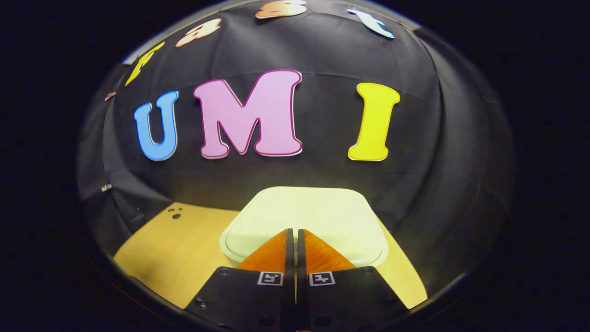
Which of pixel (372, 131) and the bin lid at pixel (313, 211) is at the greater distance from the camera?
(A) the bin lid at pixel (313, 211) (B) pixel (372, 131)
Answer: B
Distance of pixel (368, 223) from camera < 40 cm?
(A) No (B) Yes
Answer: B
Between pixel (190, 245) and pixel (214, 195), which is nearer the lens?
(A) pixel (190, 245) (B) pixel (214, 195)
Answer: A
